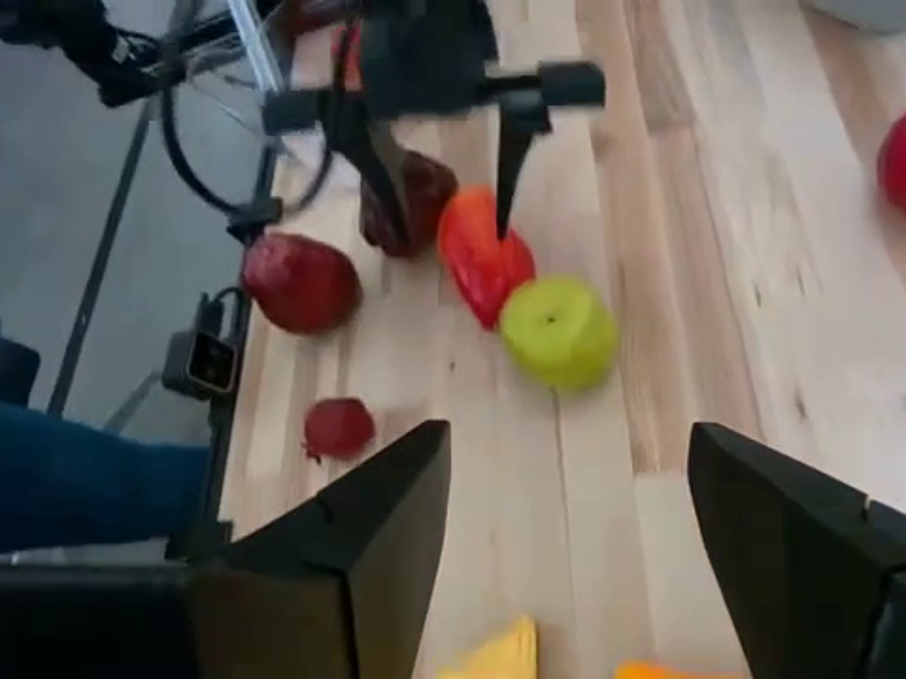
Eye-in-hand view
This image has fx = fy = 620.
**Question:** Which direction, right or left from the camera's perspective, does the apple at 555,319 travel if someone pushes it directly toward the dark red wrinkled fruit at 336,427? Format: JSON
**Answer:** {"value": "left"}

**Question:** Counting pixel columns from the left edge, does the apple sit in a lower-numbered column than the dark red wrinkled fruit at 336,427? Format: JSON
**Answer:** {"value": "no"}

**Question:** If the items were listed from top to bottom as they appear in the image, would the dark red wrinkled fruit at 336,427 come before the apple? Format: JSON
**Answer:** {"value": "no"}

